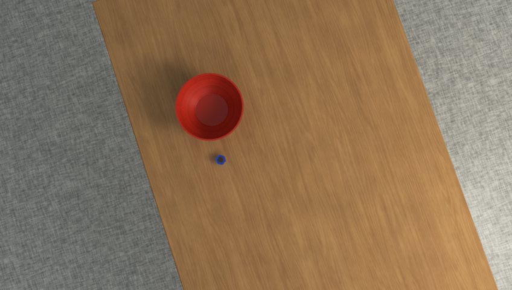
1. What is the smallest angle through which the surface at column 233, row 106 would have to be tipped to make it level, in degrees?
51 degrees.
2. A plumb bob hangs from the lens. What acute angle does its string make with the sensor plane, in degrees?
86 degrees.
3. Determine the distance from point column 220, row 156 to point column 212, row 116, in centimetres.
8.7cm.
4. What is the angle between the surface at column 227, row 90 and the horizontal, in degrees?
52 degrees.
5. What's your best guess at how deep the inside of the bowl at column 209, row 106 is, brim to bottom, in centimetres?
4.7cm.
